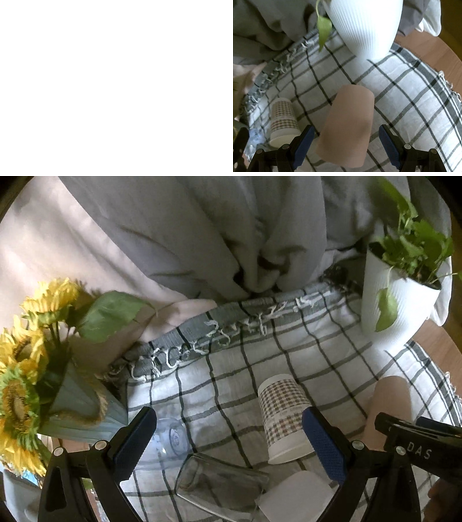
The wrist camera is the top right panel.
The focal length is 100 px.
Looking at the picture, what's the actual width of the pink cup @ <348, 126> (inches)?
Answer:
2.4 in.
Say the depth of the pink cup @ <348, 126>. (Unit: inches)
Answer:
4.5 in.
What's the camera depth reading for the green plant @ <324, 29> (inches)?
Answer:
4.3 in.
If you measured straight from the checked cloth @ <402, 91> to the pink cup @ <348, 126> with a ruler, what would you get (inches)?
Answer:
5.1 in.
